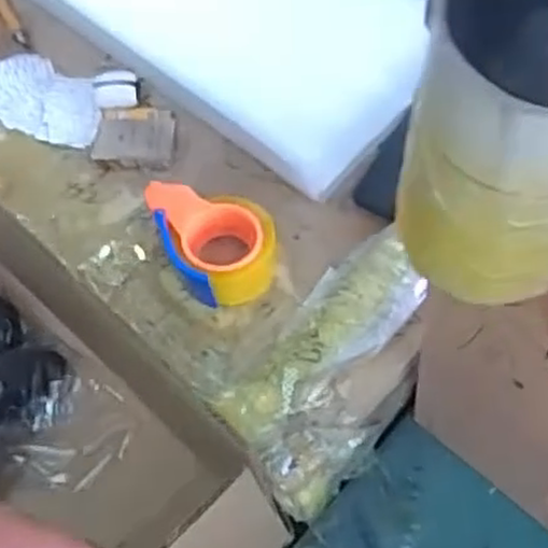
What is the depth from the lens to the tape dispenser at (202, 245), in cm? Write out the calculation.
Edges: (159, 237), (276, 238)
True span across the line of sight ≈ 12.0 cm
Span in the image = √((276 - 159)² + (238 - 237)²) = 117 px
Focal length ≈ 770 px
Depth = focal length × true span / span in the image = 770 × 12.0 / 117 = 79.0 cm
